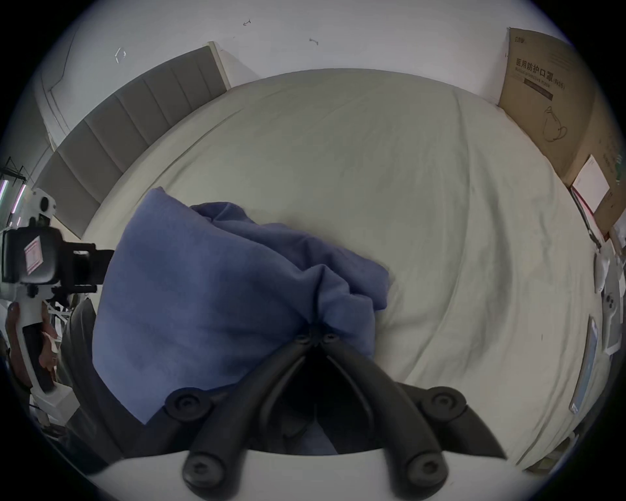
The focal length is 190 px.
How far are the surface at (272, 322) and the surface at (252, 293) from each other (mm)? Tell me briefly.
About 21 mm.
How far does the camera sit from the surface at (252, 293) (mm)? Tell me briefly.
About 94 mm.
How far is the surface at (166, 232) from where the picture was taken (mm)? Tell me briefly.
87 mm, roughly.
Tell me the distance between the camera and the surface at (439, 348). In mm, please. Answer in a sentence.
The depth is 90 mm.
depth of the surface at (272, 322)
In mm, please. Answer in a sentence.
The depth is 100 mm.
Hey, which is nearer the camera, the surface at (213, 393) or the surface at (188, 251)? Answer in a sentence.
It's the surface at (213, 393).
